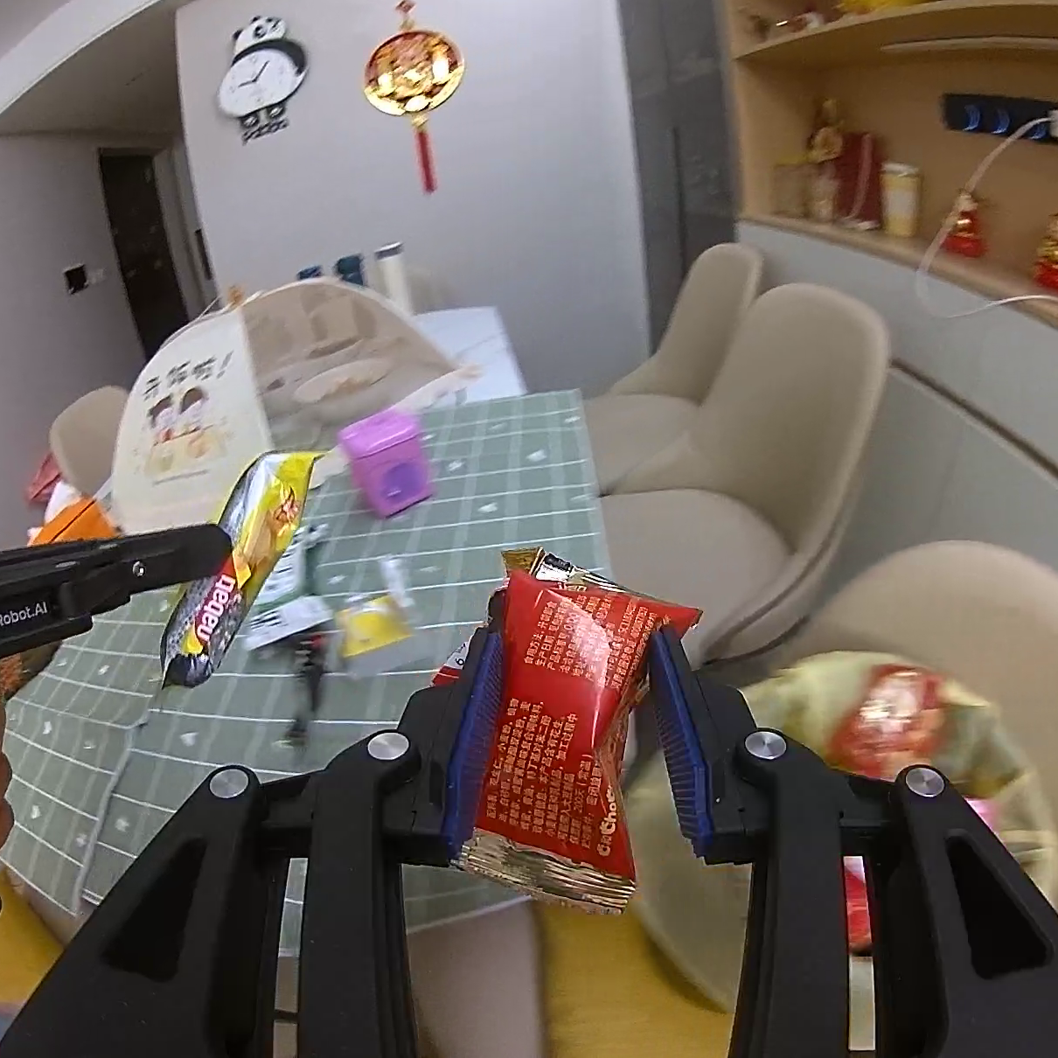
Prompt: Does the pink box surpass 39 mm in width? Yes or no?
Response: yes

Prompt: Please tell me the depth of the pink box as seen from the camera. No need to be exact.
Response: 523 mm

